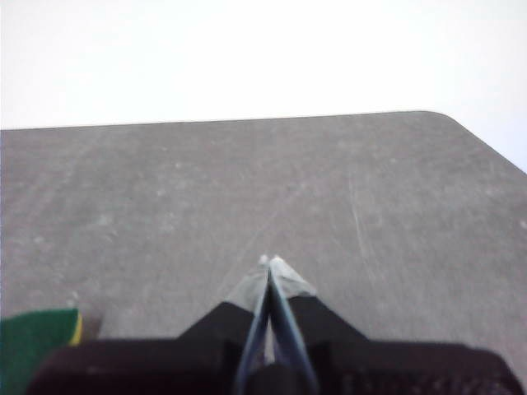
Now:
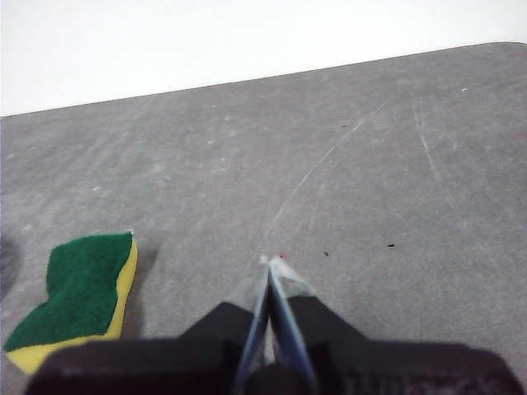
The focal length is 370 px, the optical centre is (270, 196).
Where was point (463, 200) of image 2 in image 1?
[382, 281]
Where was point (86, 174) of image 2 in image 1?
[27, 220]
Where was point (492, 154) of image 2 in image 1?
[409, 234]
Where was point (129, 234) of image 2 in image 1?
[76, 309]
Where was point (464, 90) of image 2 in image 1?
[392, 161]
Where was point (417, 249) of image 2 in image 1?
hidden
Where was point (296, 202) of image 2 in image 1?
[239, 272]
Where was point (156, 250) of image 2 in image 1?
[100, 320]
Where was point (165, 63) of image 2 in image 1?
[117, 98]
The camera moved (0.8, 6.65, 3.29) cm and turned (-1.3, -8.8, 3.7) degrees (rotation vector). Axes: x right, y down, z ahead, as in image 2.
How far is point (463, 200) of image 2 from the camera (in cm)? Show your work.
Same point in image 1: (382, 281)
Lens distortion: small
Without the rotation = (382, 281) rotated by (1.3, 8.8, -3.7) degrees = (452, 268)
Disparity in y = 268 − 200 = 68 px
Pixels from centre = 268 − 196 = 72 px
Depth = (focal length × move down − pixels from centre × move ahead) / disparity = (370 × 6.65 − 72 × 3.29) / 68 = (2460.5 − 236.88) / 68 = 2223.62 / 68 = 32.7 cm
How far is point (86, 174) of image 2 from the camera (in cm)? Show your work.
Same point in image 1: (27, 220)
Lens distortion: small
Without the rotation = (27, 220) rotated by (1.3, 8.8, -3.7) degrees = (103, 223)
Disparity in y = 223 − 174 = 49 px
Pixels from centre = 223 − 196 = 27 px
Depth = (focal length × move down − pixels from centre × move ahead) / disparity = (370 × 6.65 − 27 × 3.29) / 49 = (2460.5 − 88.83) / 49 = 2371.67 / 49 = 48.4 cm
